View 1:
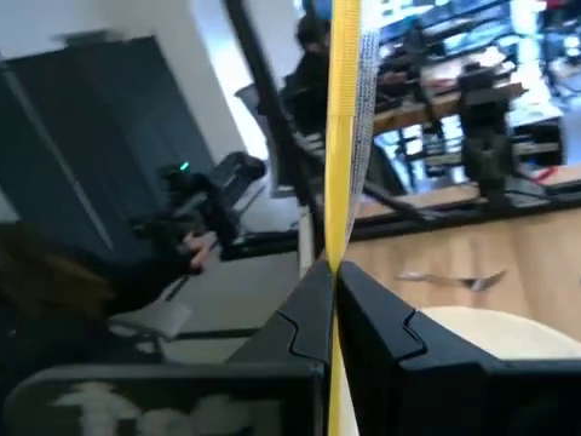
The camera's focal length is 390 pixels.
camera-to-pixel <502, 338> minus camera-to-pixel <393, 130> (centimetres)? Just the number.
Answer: -117.1
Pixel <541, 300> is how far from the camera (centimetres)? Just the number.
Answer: 52.0
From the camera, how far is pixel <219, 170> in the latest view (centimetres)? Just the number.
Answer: 97.2
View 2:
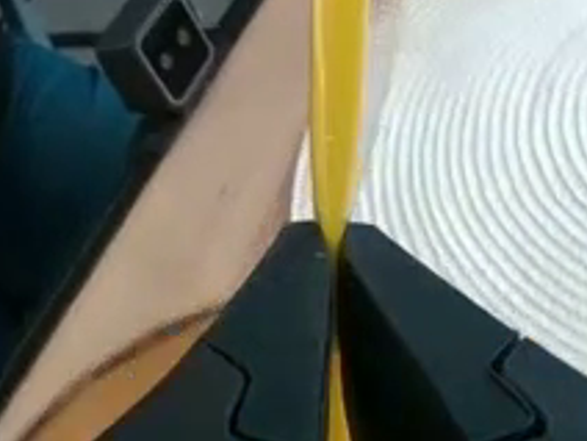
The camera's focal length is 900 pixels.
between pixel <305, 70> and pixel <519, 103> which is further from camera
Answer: pixel <305, 70>
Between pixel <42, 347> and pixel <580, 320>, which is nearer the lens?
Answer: pixel <580, 320>
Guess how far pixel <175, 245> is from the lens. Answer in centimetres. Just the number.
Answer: 37.6
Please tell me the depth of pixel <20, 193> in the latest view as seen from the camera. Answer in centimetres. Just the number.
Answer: 69.6
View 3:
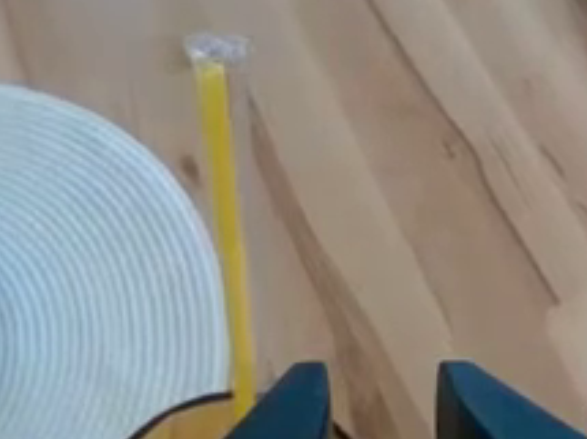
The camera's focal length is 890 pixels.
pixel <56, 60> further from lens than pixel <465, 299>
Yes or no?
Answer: yes
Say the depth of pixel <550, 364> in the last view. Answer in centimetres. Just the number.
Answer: 42.4
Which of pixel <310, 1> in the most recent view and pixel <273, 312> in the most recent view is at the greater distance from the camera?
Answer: pixel <310, 1> in the most recent view
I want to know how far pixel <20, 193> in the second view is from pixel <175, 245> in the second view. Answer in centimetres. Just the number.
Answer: 36.1
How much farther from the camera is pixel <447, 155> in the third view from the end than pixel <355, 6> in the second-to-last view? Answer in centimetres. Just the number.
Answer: 46.7
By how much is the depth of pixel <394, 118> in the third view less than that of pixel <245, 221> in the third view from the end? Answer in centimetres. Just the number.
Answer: 47.5
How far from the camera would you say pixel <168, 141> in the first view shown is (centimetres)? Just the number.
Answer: 319.2
